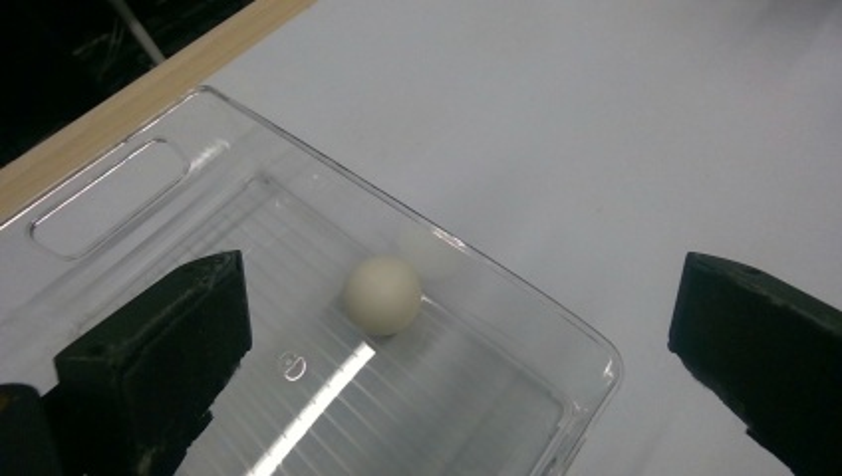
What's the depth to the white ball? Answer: Approx. 0.215m
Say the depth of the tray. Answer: Approx. 0.218m
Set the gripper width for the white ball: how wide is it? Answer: Approx. 0.039m
